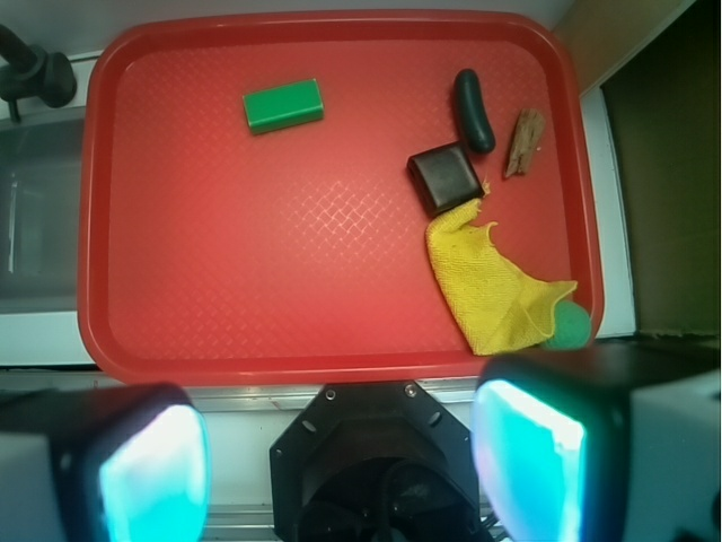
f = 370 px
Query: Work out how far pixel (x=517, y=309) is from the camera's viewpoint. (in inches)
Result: approximately 11.1 inches
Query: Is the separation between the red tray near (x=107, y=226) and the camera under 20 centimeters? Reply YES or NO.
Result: NO
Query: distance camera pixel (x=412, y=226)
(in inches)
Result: approximately 11.8 inches
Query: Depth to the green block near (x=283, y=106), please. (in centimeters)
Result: approximately 29.7 centimeters
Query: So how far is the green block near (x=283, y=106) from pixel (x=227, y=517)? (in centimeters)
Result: approximately 33.6 centimeters
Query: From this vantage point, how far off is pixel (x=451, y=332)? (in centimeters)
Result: approximately 29.4 centimeters
